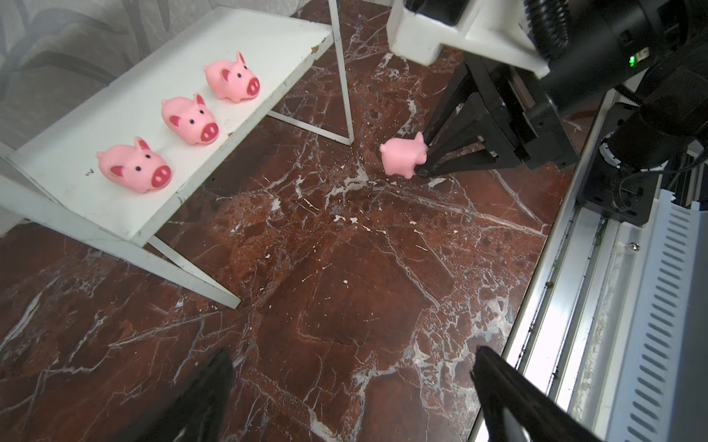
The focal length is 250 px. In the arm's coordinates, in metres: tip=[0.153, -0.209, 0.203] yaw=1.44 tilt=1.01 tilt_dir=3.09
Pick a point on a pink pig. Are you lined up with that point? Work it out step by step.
Pink pig: pixel (129, 164)
Going straight down, the gripper lands at: (372, 373)
Offset right in the picture ≈ -0.160 m
Offset up in the picture ≈ 0.119 m
Picture right, in the arm's axes = (cos(yaw), sin(yaw)) = (cos(1.44), sin(1.44)) = (0.130, 0.991)
Picture up, in the arm's axes = (-sin(yaw), cos(yaw)) = (-0.991, 0.130)
Move = offset right · picture right + offset up · picture up = -0.160 · (0.130, 0.991) + 0.119 · (-0.991, 0.130) = (-0.139, -0.143) m
Goal = tip + move = (0.153, -0.209) + (-0.139, -0.143) = (0.014, -0.352) m
Length of the move = √((-0.139)² + (-0.143)²) = 0.199 m
Lined up (within 0.02 m)? 0.199 ≥ 0.02, so no
